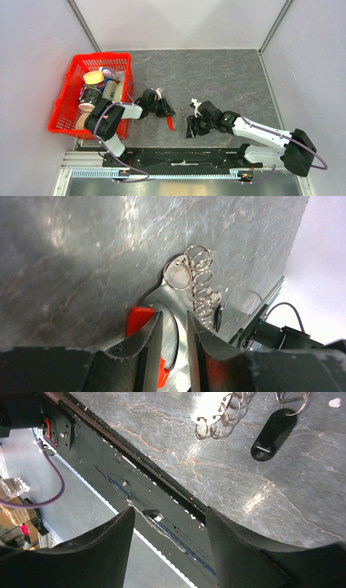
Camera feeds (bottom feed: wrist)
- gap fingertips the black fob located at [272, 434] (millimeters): 115
